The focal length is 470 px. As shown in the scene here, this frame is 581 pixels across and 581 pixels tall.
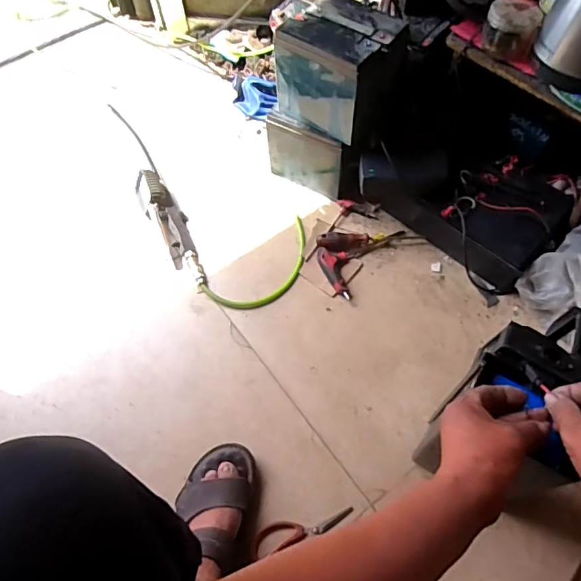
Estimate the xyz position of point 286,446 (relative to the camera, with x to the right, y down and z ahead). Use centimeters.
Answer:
(-0.7, 26.6, 80.5)

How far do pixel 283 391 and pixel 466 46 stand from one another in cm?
71.2

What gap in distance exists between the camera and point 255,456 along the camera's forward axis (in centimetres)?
79.0

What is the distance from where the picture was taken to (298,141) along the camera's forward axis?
0.991 meters

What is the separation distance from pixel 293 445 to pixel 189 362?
0.250 metres

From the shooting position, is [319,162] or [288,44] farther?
[319,162]

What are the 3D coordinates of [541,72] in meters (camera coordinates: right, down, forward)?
(0.427, -0.372, 0.806)

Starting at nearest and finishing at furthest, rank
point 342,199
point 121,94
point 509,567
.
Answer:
point 509,567 < point 342,199 < point 121,94

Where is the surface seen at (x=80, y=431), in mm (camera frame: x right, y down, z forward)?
(-353, 238, 794)

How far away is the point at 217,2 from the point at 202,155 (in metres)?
0.494

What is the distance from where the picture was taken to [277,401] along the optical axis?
84.7 cm

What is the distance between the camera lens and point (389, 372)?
85.9 centimetres

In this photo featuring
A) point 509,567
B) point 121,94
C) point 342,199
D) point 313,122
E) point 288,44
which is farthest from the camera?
point 121,94

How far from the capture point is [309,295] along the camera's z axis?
94.0 centimetres

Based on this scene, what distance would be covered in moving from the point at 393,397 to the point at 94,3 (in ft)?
5.375

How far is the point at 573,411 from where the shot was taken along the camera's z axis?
453mm

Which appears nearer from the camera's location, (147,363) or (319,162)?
(147,363)

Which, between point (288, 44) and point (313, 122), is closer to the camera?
point (288, 44)

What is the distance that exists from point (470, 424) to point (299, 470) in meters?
0.423

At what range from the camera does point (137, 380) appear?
2.888 ft

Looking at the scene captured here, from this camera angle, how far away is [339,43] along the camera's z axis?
0.798 m

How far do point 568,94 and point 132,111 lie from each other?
993mm

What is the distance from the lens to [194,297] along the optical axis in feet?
3.099
